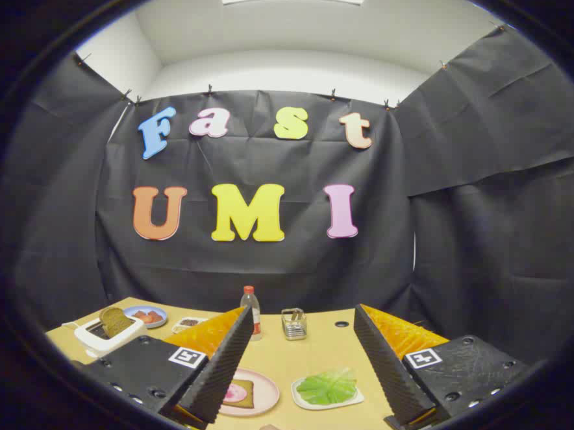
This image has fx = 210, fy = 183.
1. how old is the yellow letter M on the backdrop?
Can't tell from a photo.
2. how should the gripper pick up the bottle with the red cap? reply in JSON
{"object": "bottle with red cap", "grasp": "around the body from the side", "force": "moderate", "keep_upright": true}
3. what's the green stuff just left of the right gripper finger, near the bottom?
It's a piece of leafy green that looks like lettuce, on a white plate.
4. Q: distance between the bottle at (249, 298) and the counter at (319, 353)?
29.4cm
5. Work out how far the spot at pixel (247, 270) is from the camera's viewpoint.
94.5cm
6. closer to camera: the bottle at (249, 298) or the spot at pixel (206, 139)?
the bottle at (249, 298)
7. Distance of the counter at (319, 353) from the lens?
49.0cm
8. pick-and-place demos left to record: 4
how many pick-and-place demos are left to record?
There are 4 demos left to record.
